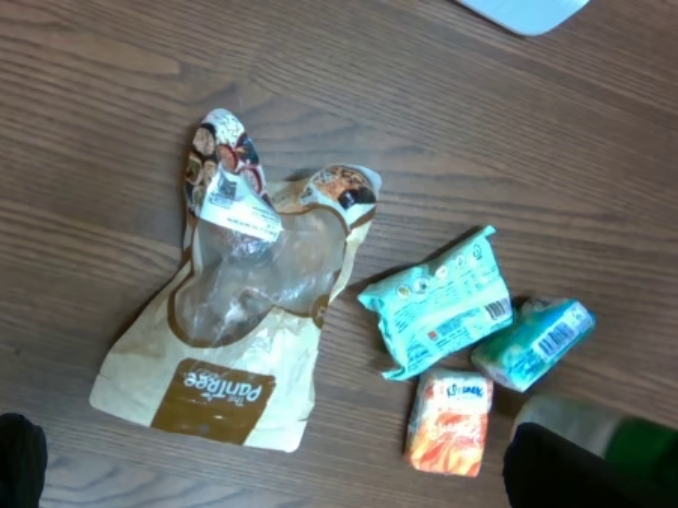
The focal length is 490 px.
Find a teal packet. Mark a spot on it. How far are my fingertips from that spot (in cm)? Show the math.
Where the fingertips would meet: pixel (266, 444), depth ≈ 9.5 cm
Teal packet: pixel (441, 301), depth ≈ 35.2 cm
Forward = object depth - fingertip depth = 35.2 - 9.5 = 25.7 cm
Right of the fingertips ≈ 12.3 cm
Down from the fingertips ≈ -1.3 cm
Distance = sqrt(forward^2 + right^2 + down^2) = sqrt(25.7^2 + 12.3^2 + (-1.3)^2) = 28.5 cm
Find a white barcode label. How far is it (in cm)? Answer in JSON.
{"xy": [498, 308], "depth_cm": 36.2}
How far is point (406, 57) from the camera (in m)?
0.360
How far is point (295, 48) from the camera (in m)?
0.346
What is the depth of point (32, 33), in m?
0.316
